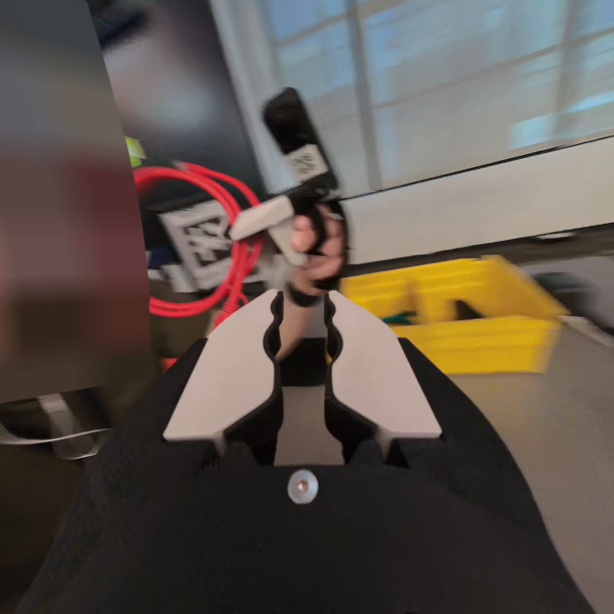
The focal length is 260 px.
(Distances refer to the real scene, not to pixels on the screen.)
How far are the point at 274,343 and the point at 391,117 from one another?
294.9 centimetres

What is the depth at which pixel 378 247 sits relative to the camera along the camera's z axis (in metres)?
2.844

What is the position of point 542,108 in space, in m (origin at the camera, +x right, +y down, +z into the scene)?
(1.936, -1.626, 2.114)

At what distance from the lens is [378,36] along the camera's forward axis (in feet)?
6.972

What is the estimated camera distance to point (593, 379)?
0.330 metres

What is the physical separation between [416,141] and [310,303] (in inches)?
107.91

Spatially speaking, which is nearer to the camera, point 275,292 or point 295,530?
point 295,530

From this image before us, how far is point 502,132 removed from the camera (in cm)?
223.2

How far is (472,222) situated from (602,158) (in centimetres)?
97.9

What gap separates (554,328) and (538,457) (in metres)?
0.255

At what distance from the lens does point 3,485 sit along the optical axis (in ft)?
0.843

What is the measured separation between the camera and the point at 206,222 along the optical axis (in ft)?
2.856

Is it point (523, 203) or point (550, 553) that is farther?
point (523, 203)

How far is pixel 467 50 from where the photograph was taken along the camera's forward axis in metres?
2.058

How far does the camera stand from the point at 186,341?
1.410 ft

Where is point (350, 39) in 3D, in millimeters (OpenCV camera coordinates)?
(370, -2248, 2168)

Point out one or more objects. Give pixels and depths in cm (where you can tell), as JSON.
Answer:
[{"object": "bin", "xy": [482, 345], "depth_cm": 35.0}, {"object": "black-and-white marker board", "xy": [202, 239], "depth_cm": 87.8}, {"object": "black mat", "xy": [300, 362], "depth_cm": 49.0}, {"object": "green cord", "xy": [398, 317]}, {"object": "black box", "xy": [465, 309], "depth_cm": 43.5}, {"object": "grey table", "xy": [531, 432], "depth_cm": 29.3}]

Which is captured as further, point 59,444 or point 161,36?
point 161,36
